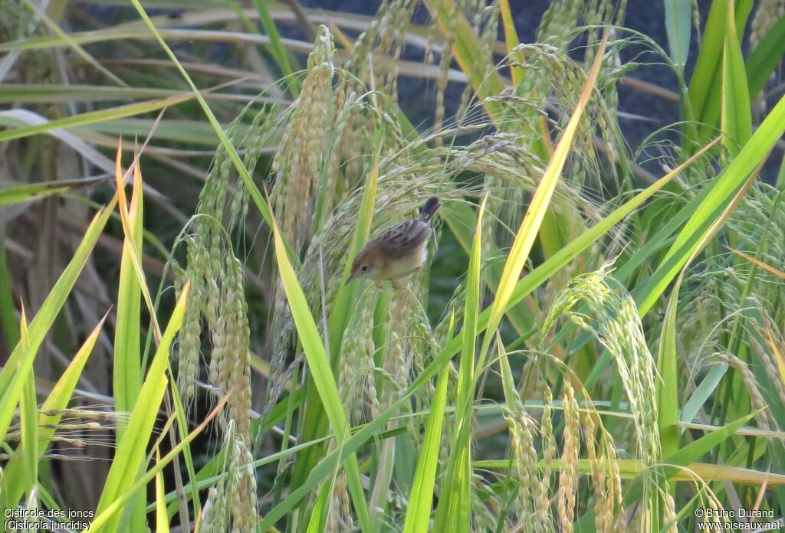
In reality, the small brown bird is 1.7 inches wide.
